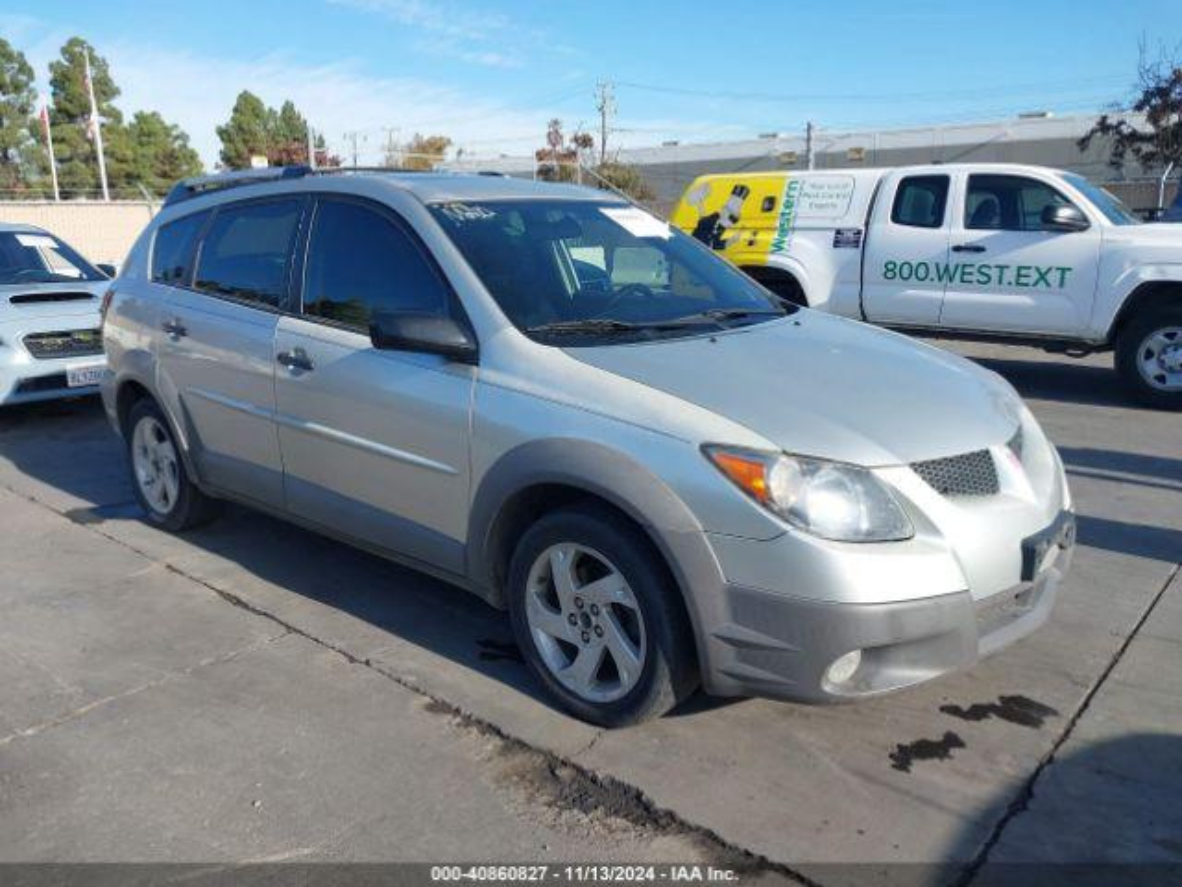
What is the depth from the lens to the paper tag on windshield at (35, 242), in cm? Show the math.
Edges: (16, 239), (55, 244)
Physical size across the view ≈ 36.5 cm
Size in the image = √((55 − 16)² + (244 − 239)²) = 39 px
Focal length ≈ 1030 px
Distance from the camera = focal length × physical size ÷ size in the image = 1030 × 36.5 ÷ 39 = 964.0 cm
